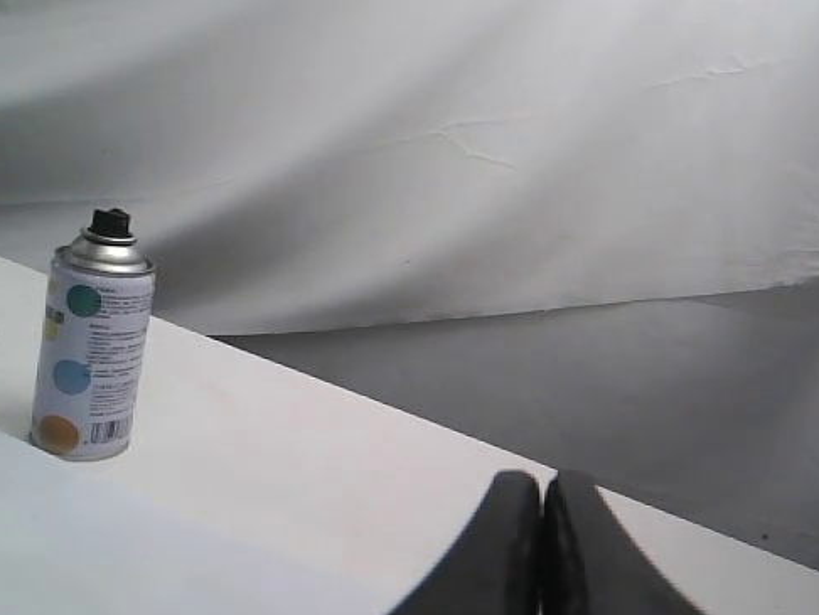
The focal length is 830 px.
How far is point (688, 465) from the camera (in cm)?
98.6
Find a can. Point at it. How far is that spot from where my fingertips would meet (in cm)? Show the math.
Where the fingertips would meet: at (540, 574), depth ≈ 12.0 cm
Can: at (91, 351), depth ≈ 50.9 cm
Ahead = object depth - fingertip depth = 50.9 - 12.0 = 38.9 cm
Right of the fingertips ≈ -26.8 cm
Down from the fingertips ≈ -2.7 cm
Distance = √(ahead² + right² + down²) = √(38.9² + (-26.8)² + (-2.7)²) = 47.3 cm
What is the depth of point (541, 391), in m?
1.017
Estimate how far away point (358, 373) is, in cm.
108.5
